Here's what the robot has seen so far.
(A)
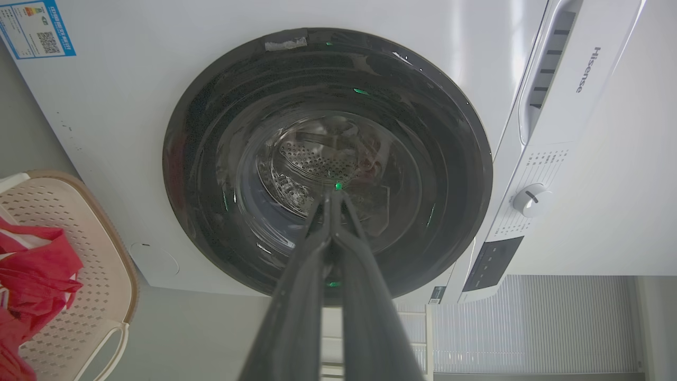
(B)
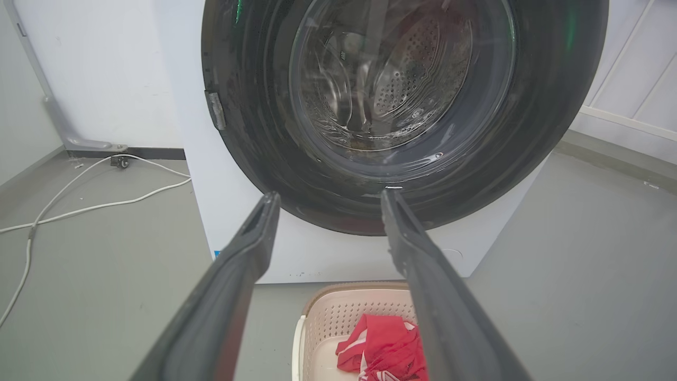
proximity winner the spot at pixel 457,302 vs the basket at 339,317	the spot at pixel 457,302
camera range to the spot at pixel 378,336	46.2 centimetres
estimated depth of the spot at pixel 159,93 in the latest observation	90.9 centimetres
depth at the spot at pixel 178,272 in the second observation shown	63.9 centimetres
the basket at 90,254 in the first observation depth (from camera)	41.3 centimetres
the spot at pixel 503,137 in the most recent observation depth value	39.2 centimetres
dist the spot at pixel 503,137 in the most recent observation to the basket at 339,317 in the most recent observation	43.3 centimetres
